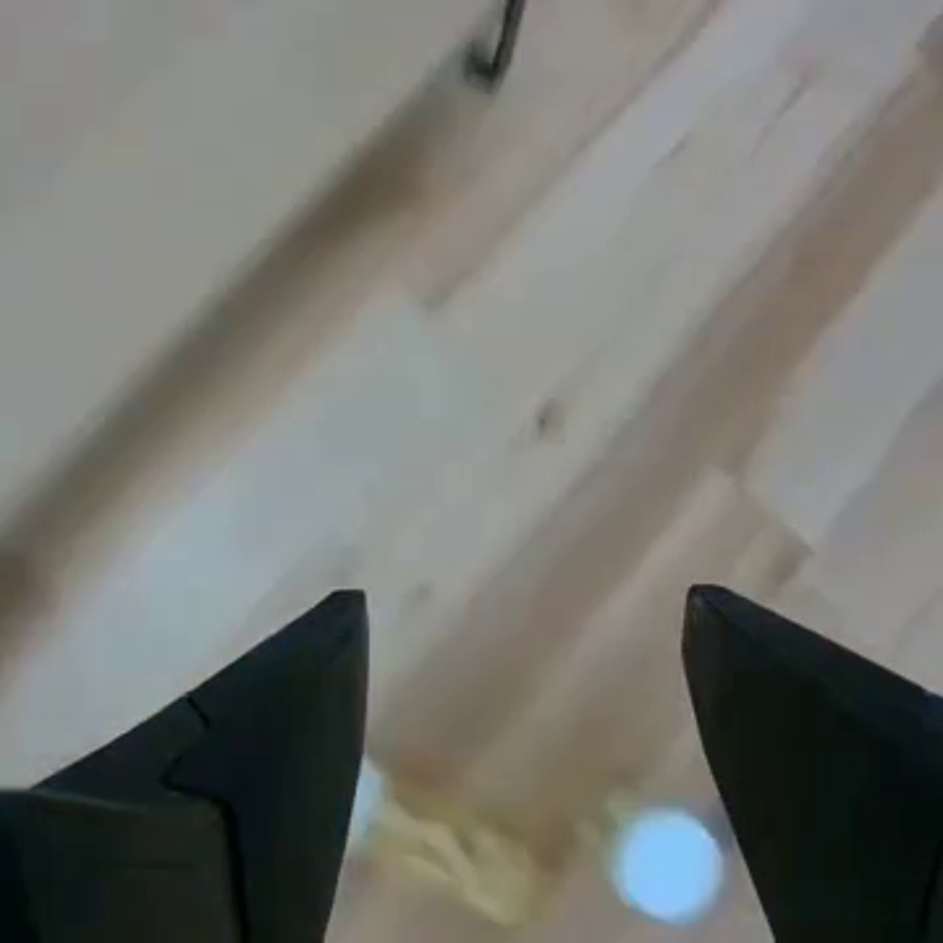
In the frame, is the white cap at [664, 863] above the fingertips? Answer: no
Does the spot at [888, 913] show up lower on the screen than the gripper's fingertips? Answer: yes
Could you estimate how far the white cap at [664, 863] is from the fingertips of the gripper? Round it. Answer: around 6 in
